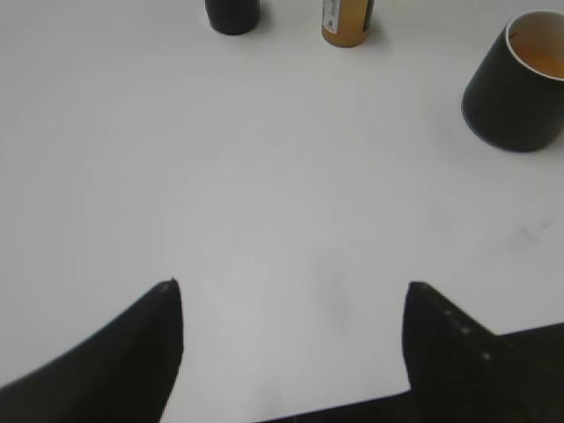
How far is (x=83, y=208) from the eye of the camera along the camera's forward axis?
39.3cm

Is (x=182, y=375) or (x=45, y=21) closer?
(x=182, y=375)

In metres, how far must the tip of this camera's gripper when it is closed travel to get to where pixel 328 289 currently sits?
0.23

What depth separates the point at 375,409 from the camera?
30.1 cm

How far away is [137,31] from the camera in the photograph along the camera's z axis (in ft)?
1.67

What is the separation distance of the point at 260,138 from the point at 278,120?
1.14 inches

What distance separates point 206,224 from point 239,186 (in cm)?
4.6

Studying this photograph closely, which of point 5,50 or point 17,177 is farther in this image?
point 5,50

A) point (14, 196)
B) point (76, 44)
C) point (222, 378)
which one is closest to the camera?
point (222, 378)

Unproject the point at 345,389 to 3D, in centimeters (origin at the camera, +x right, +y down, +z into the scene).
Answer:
(4.3, 13.5, 30.9)

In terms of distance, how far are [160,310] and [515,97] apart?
346 millimetres

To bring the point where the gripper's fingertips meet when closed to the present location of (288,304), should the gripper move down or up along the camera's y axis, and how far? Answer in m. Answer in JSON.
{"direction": "down", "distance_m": 0.051}

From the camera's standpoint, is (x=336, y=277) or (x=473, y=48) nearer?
(x=336, y=277)

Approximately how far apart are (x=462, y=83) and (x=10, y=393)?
1.511 ft

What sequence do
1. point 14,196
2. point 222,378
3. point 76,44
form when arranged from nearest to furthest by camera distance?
point 222,378
point 14,196
point 76,44

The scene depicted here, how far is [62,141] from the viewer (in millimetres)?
433

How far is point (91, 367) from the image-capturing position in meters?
0.08

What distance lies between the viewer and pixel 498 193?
378 mm

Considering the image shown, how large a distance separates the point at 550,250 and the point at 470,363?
1.059ft

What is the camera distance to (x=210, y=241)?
37.0cm

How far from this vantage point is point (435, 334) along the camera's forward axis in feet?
0.32

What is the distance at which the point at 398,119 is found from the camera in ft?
1.39

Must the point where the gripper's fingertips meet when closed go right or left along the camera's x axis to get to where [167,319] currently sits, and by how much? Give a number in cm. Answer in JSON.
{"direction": "left", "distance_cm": 3.1}

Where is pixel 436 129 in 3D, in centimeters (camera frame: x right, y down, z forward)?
(14.6, -6.6, 41.6)

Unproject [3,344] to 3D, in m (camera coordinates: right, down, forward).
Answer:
(-0.217, 0.112, 0.336)

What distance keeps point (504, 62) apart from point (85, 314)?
0.39 meters

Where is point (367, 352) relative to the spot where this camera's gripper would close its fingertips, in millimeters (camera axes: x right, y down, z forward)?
(59, 81, 199)
